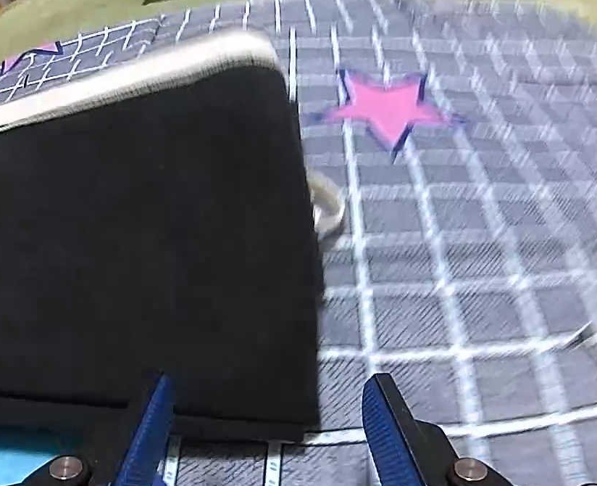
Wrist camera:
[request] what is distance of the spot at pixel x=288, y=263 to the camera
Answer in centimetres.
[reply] About 18.9 centimetres
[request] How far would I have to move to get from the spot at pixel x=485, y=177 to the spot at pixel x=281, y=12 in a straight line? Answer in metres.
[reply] About 0.389 metres
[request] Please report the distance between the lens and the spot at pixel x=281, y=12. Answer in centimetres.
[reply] About 53.3 centimetres
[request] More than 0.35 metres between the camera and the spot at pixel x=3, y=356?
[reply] Nope
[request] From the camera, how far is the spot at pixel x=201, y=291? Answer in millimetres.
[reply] About 180 millimetres
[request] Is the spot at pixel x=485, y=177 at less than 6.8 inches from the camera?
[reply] Nope
